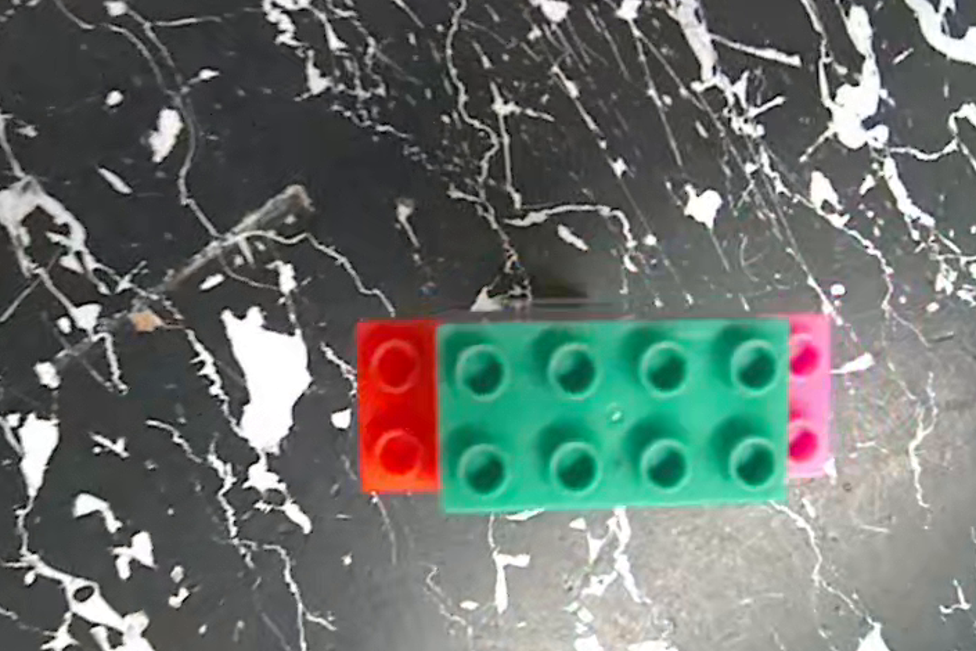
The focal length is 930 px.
> how long is the thing, the green brick at <590, 413>
I need it in cm. Leave out the unit.
6.1
> Jaw opening for the green brick at <590, 413>? I need it in cm. Leave out the unit.
3.0
> If I'm looking through this camera, how far away is the green brick at <590, 413>? I need it in cm. Leave out the unit.
16.1
> Not the pixel distance, the real one: how far is the green brick at <590, 413> from the red block at <396, 344>? I need it in cm. Leave out the unit.
4.2
> How far is the red block at <396, 344> from me, looking through this camera? I need it in cm. Leave out the unit.
17.9
